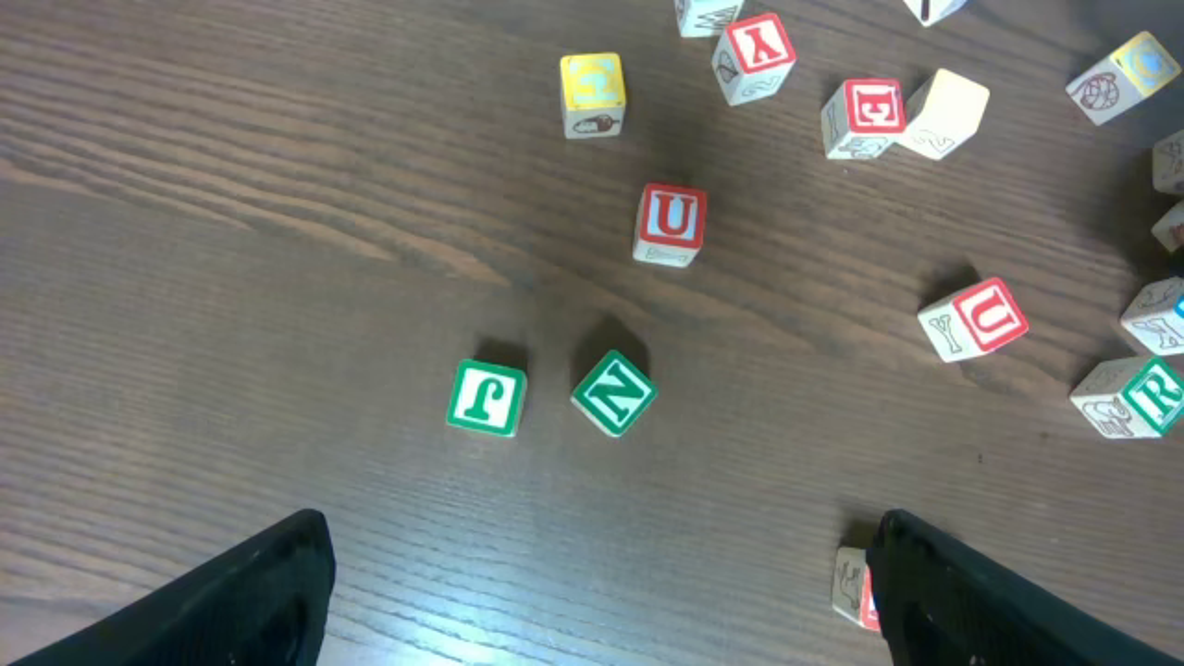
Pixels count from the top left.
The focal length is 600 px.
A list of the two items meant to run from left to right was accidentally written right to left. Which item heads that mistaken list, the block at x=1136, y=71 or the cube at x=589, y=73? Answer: the block
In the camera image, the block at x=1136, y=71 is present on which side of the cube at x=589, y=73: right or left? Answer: right
